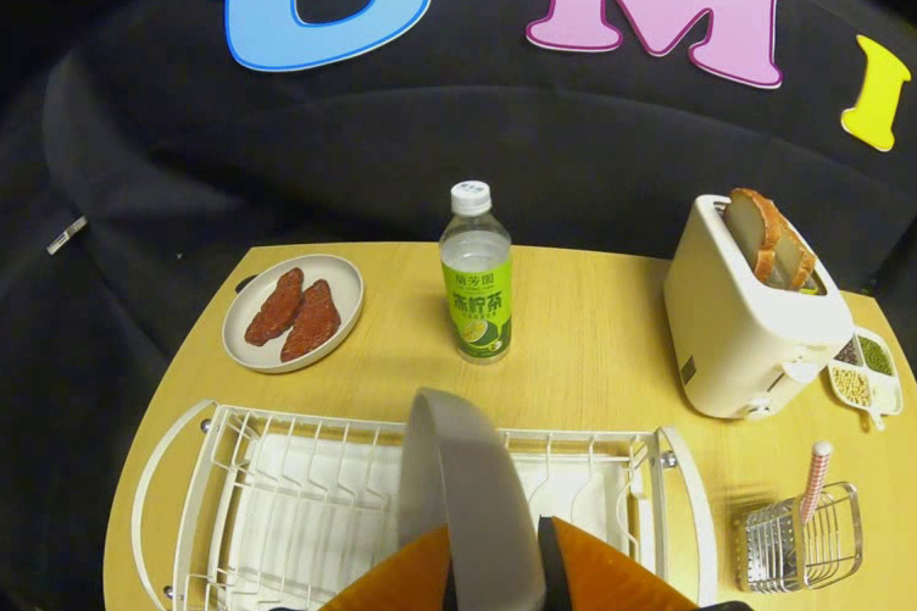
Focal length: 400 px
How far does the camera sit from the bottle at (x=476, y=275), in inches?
It's about 12.3 in away.

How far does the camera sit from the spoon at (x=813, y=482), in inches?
It's about 8.2 in away.

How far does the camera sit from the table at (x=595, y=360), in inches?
It's about 16.9 in away.

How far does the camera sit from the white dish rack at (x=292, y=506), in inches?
It's about 12.5 in away.

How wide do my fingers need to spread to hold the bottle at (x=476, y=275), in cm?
Around 5.6 cm, I'd say.

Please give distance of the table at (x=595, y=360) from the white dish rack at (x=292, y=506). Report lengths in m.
Estimated: 0.359 m.

